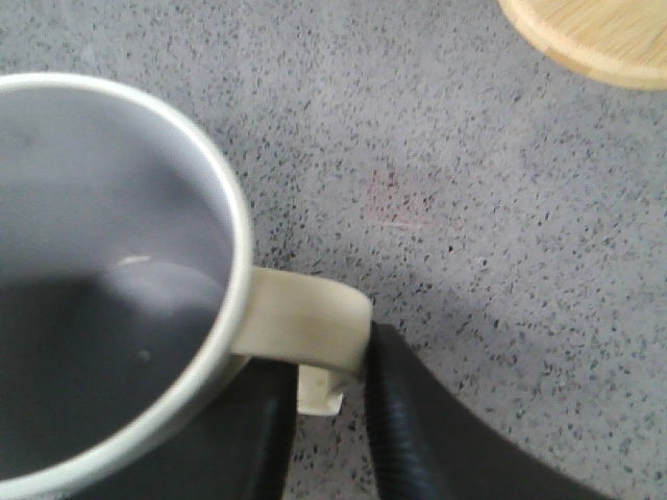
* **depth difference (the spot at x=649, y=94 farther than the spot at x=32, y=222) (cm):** 11.9
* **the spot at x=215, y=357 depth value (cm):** 8.3
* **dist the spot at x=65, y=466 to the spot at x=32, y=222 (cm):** 8.6
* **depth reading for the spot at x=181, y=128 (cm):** 11.2
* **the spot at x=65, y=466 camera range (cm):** 7.5
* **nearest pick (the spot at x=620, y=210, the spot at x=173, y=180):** spot at x=173, y=180
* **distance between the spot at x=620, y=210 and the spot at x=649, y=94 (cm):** 7.6
